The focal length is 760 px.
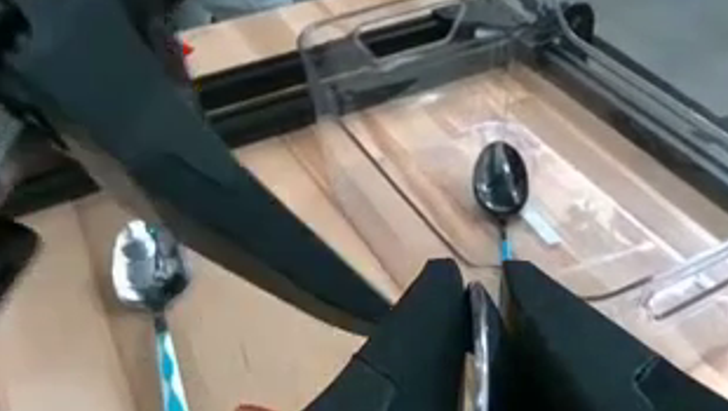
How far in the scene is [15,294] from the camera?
43.9 centimetres

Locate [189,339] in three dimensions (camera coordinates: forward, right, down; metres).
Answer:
(0.406, -0.089, 0.069)

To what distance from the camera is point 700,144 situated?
1.589 ft

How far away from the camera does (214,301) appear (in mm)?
425

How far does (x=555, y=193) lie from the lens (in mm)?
477

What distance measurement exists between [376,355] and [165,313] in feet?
1.19

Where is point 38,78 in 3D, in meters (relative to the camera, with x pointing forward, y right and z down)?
(0.121, -0.050, -0.020)

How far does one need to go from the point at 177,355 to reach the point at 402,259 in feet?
0.43

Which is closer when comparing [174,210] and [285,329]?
[174,210]

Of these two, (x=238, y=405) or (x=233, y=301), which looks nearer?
(x=238, y=405)

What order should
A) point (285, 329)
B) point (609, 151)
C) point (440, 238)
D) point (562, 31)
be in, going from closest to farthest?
point (285, 329) → point (440, 238) → point (609, 151) → point (562, 31)

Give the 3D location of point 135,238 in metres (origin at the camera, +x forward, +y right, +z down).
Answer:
(0.436, -0.126, 0.018)

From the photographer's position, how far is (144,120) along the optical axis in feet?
0.42

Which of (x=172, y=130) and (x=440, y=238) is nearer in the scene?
(x=172, y=130)

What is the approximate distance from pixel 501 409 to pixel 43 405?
347mm

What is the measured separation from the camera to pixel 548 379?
7.9 centimetres

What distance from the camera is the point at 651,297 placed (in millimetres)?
287

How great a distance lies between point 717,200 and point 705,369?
0.13m

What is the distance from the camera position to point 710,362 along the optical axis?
14.68 inches

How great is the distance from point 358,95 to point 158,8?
419 mm

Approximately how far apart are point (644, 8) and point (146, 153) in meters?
2.62

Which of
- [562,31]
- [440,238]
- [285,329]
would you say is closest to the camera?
[285,329]

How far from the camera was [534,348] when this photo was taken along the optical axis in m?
0.09
